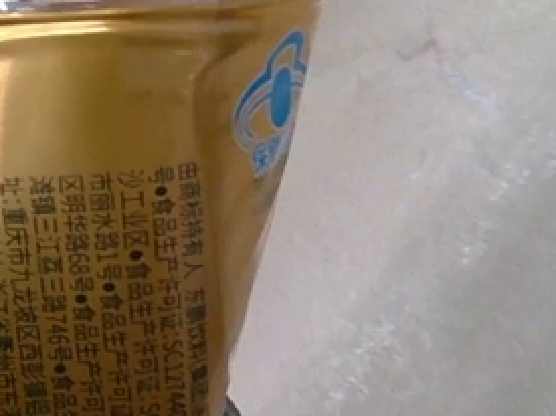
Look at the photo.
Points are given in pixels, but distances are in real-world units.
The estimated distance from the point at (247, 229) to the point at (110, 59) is 1.0 in.
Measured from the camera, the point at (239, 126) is 3.5 in away.
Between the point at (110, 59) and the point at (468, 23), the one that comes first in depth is the point at (110, 59).
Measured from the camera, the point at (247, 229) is 3.7 in away.
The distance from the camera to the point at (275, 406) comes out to 10.5 in.
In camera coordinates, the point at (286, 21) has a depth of 3.5 in.
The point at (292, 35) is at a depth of 3.6 in.
